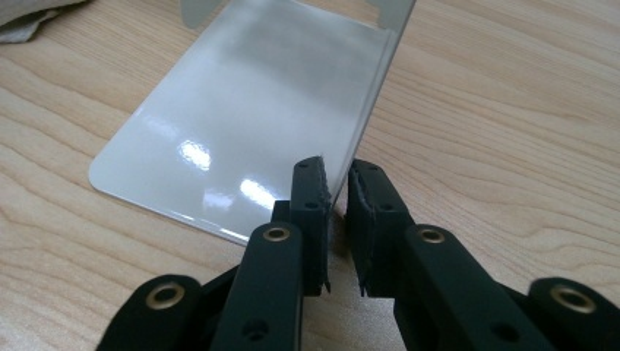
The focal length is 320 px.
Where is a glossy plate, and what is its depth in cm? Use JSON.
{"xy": [261, 101], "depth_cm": 13.8}
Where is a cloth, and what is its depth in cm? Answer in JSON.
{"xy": [28, 18], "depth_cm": 14.7}
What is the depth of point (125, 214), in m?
0.107
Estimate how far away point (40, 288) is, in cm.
9.3
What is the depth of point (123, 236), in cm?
10.3
